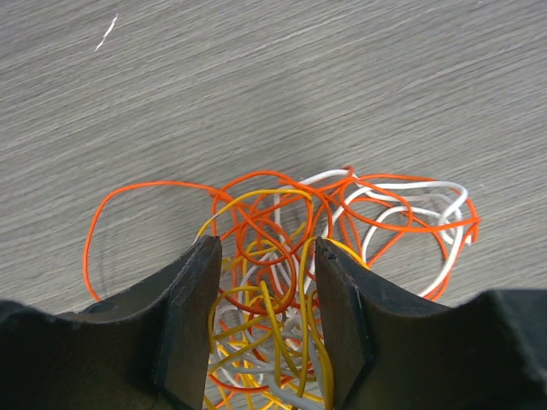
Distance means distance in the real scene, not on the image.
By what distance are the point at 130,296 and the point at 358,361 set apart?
0.190 ft

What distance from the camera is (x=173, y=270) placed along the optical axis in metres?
0.105

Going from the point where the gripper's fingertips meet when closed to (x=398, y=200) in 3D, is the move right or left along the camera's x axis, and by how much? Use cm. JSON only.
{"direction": "right", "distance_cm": 7.1}

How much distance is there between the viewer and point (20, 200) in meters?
0.197

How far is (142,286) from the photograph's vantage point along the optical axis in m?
0.093

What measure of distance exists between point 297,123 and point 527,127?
4.94 inches

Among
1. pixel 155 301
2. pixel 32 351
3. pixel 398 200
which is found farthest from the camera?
pixel 398 200

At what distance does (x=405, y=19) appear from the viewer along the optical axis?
18.8 centimetres

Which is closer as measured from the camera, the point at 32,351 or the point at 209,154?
the point at 32,351

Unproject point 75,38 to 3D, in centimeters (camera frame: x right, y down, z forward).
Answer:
(-12.0, -10.2, 20.0)

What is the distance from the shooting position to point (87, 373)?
4.9cm

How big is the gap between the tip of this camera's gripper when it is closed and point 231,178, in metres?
0.057

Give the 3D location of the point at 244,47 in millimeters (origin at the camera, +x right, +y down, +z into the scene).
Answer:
(-18, -92, 193)

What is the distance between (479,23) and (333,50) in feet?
0.268

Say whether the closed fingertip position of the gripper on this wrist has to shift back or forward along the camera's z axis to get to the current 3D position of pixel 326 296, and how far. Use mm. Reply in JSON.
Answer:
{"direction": "back", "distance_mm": 31}

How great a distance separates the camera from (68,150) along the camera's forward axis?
197 mm

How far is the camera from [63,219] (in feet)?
0.640

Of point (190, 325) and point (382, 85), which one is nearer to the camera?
point (190, 325)

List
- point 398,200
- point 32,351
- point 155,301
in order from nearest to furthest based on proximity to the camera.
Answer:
point 32,351
point 155,301
point 398,200

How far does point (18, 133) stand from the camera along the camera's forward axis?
0.200 metres

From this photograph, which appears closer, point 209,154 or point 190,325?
point 190,325

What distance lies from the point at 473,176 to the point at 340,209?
0.075 m

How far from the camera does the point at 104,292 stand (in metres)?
0.191

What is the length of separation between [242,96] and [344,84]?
58mm

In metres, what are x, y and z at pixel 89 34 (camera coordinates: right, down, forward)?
(-0.112, -0.104, 0.200)

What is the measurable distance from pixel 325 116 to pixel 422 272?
0.330 ft

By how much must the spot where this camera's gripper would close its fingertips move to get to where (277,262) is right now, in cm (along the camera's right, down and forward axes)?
(0.5, 1.1, 2.6)
